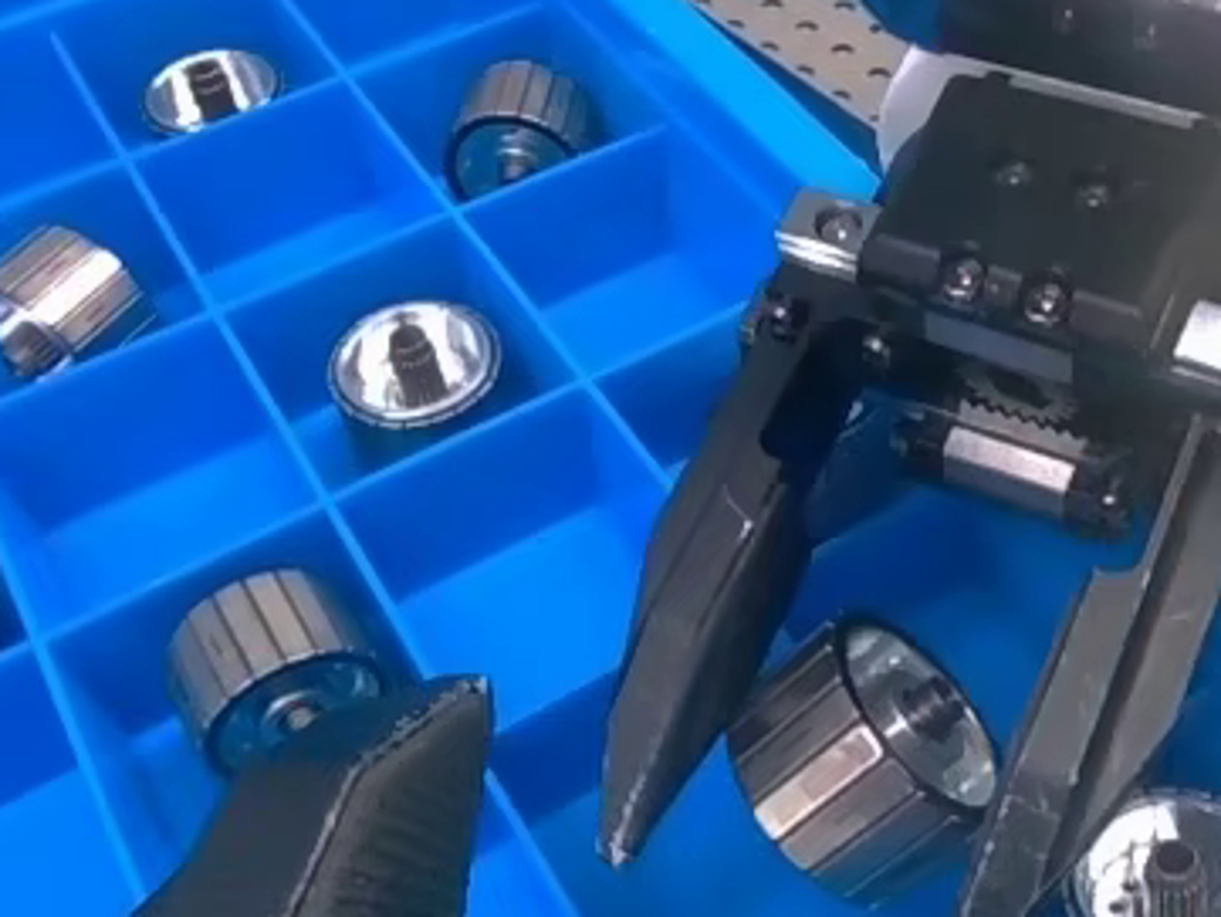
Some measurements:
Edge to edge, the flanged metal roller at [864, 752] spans 0.035 m.
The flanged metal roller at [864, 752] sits 0.179 m from the camera.
